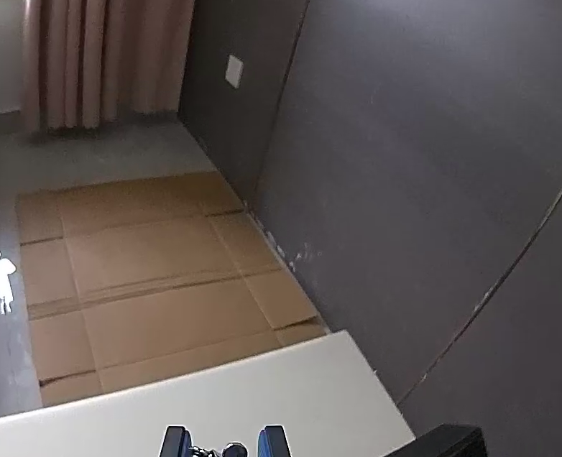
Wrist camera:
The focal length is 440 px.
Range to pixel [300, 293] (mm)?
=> 1158 millimeters
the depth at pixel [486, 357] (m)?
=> 0.698 meters
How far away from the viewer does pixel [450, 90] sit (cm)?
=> 71.8 centimeters
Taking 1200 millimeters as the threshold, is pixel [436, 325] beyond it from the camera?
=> No
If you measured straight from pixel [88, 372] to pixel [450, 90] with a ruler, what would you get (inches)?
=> 35.1 inches
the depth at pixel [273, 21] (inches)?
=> 44.7 inches
